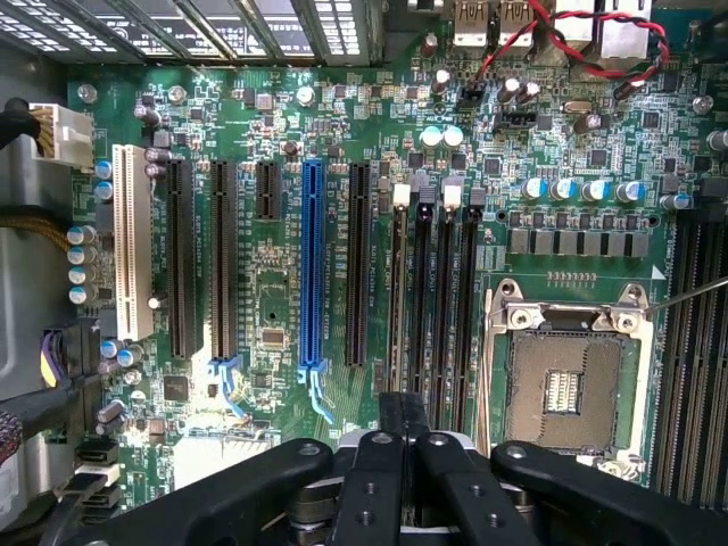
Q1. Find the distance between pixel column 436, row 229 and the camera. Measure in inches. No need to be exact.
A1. 8 inches

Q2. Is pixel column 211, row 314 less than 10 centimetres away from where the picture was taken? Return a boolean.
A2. false

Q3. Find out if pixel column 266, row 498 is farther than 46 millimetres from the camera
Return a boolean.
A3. true

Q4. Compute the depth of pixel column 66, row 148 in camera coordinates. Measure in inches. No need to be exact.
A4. 7 inches

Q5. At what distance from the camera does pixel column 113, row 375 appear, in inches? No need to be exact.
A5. 8 inches

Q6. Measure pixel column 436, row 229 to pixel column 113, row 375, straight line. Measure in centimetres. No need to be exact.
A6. 17 centimetres

